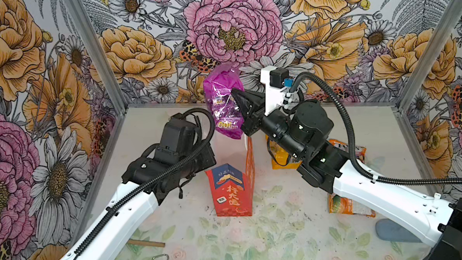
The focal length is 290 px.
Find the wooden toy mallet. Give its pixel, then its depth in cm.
(131, 242), 86.3 cm
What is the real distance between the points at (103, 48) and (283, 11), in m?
0.654
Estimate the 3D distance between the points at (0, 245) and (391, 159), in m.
1.156
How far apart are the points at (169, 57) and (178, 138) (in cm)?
63.0
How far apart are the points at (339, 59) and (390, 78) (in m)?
0.245
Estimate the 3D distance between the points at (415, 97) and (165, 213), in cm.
105.6
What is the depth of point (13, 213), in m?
0.703
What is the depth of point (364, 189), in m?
0.507
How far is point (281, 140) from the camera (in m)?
0.587
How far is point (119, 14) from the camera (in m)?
0.971
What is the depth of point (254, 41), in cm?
104.7
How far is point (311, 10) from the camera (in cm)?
96.7
